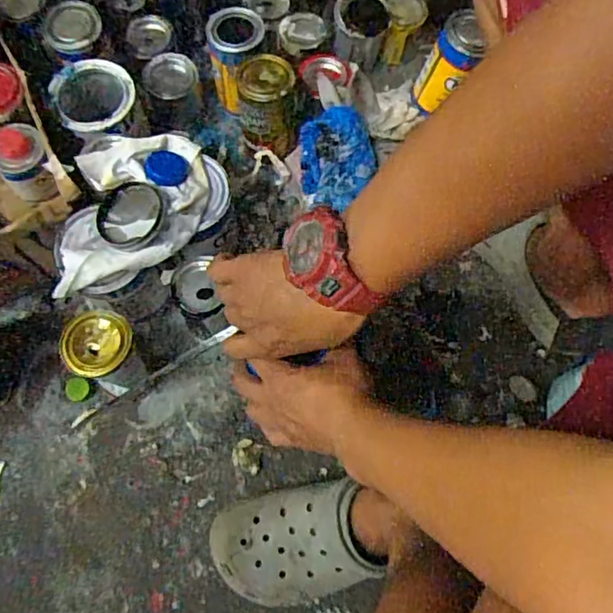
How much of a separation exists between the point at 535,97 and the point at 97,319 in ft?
1.594

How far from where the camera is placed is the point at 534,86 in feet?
0.820

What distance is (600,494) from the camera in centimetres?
23.7

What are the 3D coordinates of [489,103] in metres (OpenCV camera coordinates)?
(0.085, -0.095, 0.263)

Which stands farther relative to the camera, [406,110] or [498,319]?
[406,110]

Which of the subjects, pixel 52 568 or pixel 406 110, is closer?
pixel 52 568

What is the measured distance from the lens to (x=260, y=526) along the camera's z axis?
60.1cm

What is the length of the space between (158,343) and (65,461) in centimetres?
17.7

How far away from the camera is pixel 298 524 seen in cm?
59.5

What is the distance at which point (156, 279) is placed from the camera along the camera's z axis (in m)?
0.654

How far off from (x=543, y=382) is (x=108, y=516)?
534 millimetres

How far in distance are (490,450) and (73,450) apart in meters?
0.544

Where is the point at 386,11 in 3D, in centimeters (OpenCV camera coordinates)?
(11.0, -40.8, 77.7)

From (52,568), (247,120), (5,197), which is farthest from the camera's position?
(5,197)

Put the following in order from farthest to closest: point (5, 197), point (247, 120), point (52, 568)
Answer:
point (5, 197) → point (247, 120) → point (52, 568)

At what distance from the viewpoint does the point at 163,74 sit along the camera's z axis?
77.1cm

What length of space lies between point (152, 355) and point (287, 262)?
0.361 meters

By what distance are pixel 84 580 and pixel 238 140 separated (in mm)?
598

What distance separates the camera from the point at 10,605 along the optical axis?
0.627 m

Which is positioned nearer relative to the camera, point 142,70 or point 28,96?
point 28,96

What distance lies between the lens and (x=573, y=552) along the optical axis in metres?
0.236

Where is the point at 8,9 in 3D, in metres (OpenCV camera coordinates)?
(-0.365, -0.364, 0.688)

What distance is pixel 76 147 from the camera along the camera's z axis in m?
0.687
